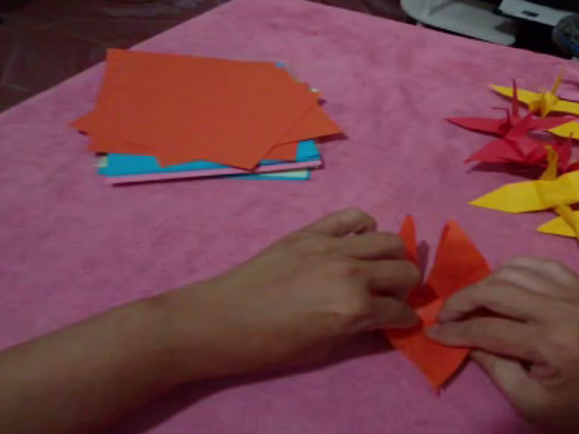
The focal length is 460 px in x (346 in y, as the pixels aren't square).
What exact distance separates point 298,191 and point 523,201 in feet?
0.60

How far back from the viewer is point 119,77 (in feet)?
1.47

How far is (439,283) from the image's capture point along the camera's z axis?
29.0cm

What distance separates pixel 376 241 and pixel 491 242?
0.424 ft

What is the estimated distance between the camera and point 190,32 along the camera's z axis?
547 millimetres

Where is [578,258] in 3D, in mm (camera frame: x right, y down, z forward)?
(215, 44, 312)

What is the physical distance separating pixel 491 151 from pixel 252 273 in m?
0.25

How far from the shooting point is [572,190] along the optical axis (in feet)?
1.08

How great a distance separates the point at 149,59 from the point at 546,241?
1.385ft

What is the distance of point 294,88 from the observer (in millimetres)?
450

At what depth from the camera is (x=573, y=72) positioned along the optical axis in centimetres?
50.8

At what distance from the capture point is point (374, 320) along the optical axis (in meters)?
0.22

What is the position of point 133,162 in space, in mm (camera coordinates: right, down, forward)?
(-111, -56, 383)

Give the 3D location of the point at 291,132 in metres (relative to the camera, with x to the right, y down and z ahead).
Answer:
(0.003, -0.098, 0.405)

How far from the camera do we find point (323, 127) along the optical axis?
0.41 meters

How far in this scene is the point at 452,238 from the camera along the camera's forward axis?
0.27 metres
